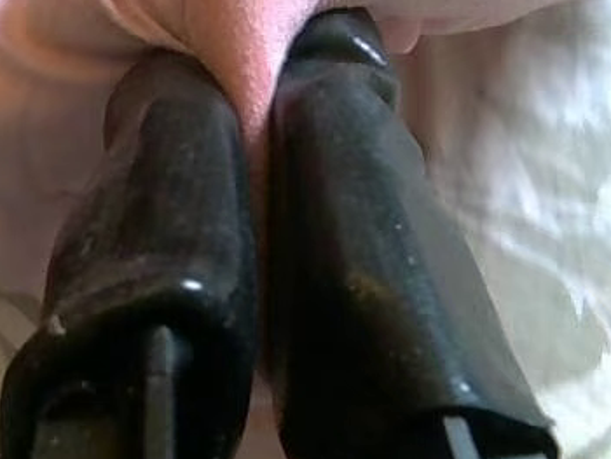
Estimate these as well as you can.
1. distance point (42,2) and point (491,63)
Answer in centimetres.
approximately 18.9 cm
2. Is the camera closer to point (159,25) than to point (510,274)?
yes
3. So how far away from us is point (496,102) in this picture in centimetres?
approximately 24.2 cm
